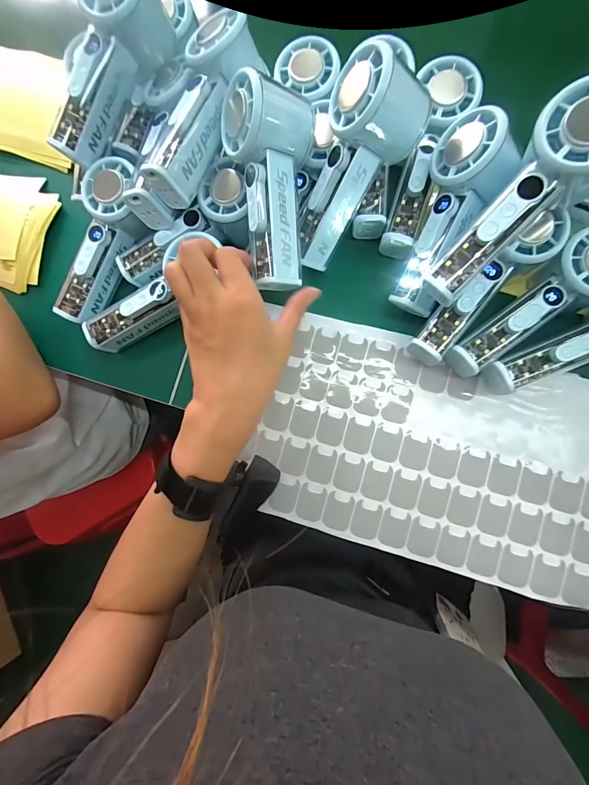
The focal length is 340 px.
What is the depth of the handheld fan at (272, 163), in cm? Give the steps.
Endpoints: (274, 81), (258, 289)
Physical size ≈ 16.5 cm
Size in pixels = √((274 − 258)² + (289 − 81)²) = 209 px
Depth = focal length × physical size ÷ size in pixels = 340 × 16.5 ÷ 209 = 26.8 cm
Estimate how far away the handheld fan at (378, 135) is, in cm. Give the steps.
Endpoints: (389, 43), (313, 269)
Physical size ≈ 20.1 cm
Size in pixels = √((389 − 313)² + (269 − 43)²) = 238 px
Depth = focal length × physical size ÷ size in pixels = 340 × 20.1 ÷ 238 = 28.7 cm
